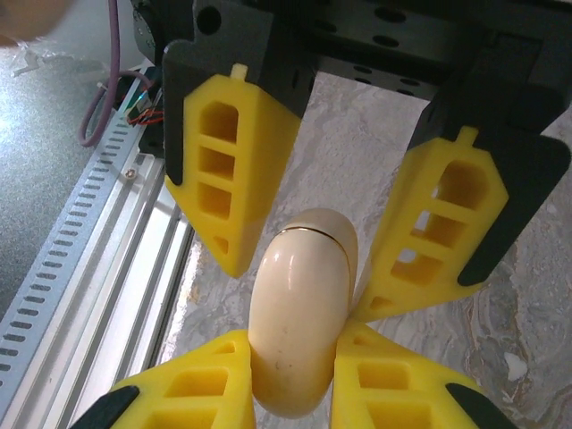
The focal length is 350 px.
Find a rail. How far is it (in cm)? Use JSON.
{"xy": [106, 242], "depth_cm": 33.1}
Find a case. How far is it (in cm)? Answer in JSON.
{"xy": [299, 313], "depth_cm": 7.5}
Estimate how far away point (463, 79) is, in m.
0.071
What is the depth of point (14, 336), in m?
0.286
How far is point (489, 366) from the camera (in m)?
0.286
